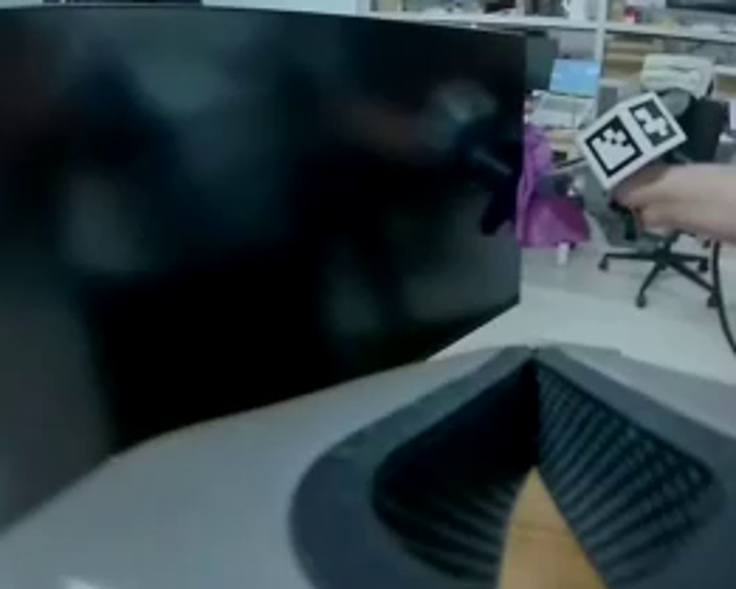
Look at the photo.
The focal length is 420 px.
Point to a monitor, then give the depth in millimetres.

[153, 215], 278 millimetres

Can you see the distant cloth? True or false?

True

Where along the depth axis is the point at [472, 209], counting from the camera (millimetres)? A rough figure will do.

Around 421 millimetres

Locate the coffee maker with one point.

Not in the image

